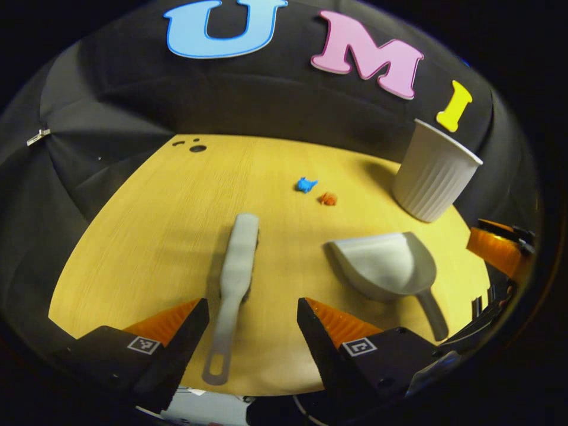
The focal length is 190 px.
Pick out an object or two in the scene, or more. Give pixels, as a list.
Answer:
- broom [232, 278]

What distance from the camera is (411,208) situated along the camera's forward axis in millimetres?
411

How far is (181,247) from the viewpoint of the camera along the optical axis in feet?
0.87

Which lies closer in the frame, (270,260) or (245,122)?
(270,260)

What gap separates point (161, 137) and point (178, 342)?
738 millimetres

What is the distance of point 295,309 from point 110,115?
836 mm

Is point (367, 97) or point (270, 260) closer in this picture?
point (270, 260)

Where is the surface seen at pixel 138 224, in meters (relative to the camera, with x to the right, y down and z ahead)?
(-0.269, 0.024, 0.275)

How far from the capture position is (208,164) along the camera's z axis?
0.46 meters

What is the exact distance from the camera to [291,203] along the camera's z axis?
1.287ft

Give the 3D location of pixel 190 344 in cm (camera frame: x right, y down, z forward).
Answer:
(-5.5, 9.8, 8.3)

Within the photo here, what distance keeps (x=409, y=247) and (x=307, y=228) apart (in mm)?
234

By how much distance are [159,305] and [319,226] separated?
1.016ft

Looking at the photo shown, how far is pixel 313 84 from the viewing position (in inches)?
17.21

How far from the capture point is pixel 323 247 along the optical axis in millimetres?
321

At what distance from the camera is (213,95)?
1.470 feet

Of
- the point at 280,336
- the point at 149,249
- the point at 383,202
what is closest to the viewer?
the point at 280,336

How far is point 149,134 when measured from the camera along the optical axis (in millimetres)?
510
